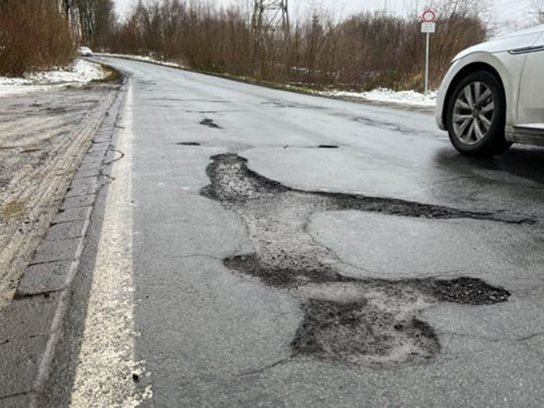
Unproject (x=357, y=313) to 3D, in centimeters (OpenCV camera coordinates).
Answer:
(36, 46, 216)

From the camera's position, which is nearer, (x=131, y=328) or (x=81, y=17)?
(x=131, y=328)

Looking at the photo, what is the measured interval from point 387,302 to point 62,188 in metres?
3.00

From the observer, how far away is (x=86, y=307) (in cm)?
219

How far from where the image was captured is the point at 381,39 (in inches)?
840

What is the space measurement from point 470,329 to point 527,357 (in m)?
0.23

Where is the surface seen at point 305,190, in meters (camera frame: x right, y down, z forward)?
(0.27, -0.11, 4.08)

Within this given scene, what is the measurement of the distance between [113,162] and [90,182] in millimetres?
854

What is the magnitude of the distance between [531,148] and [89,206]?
4.79 meters

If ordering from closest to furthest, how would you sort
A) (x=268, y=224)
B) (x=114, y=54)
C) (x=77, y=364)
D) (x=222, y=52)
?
(x=77, y=364), (x=268, y=224), (x=222, y=52), (x=114, y=54)

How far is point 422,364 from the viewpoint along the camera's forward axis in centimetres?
181

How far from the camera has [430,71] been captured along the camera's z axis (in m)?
19.0

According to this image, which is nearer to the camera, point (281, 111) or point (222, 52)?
point (281, 111)

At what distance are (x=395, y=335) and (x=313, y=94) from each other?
52.0 feet

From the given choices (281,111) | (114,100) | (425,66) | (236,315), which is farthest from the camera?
(425,66)

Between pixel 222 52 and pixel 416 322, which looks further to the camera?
pixel 222 52

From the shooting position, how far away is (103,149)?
5870mm

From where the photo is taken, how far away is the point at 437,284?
8.03ft

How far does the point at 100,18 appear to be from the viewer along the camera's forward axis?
244ft

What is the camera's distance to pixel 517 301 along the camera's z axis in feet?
7.49

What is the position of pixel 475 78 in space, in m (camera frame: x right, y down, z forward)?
(2.06, -1.26, 5.21)

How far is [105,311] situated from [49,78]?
20.9 metres

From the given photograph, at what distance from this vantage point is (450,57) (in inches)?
748
